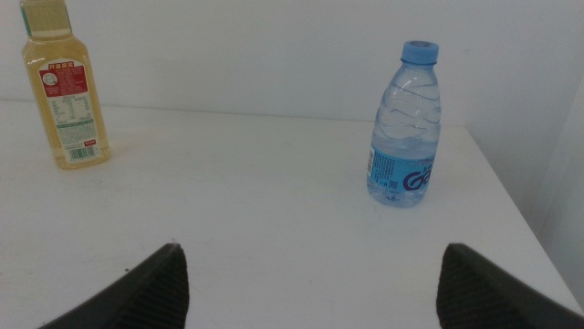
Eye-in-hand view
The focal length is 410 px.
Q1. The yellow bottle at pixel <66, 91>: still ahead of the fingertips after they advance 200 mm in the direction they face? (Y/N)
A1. Y

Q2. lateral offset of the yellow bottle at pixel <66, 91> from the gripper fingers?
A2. Close to 0.24 m to the left.

